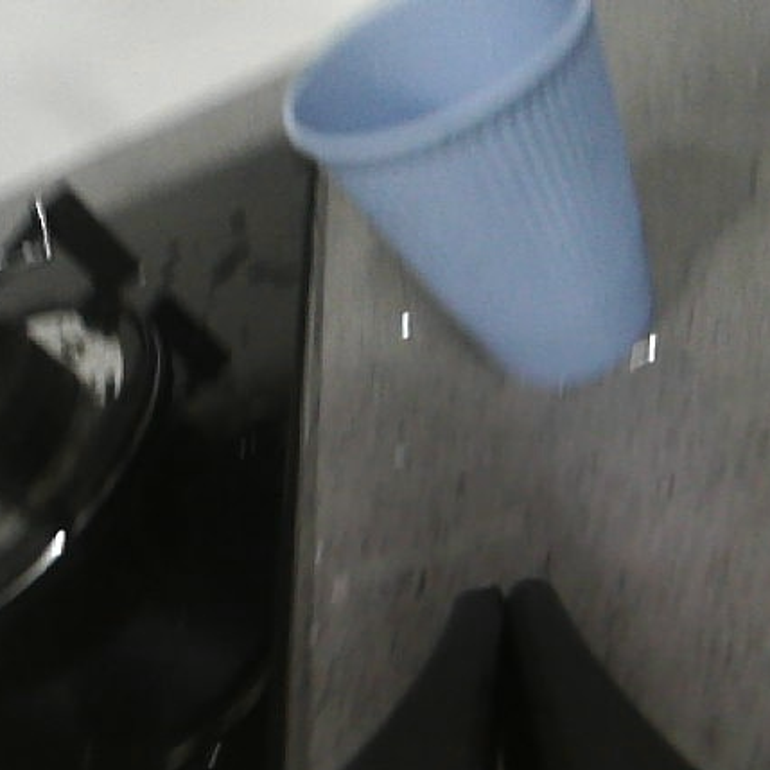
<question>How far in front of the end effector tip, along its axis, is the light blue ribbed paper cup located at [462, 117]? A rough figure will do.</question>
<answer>8 centimetres</answer>
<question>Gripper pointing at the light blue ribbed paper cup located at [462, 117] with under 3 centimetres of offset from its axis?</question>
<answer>no</answer>
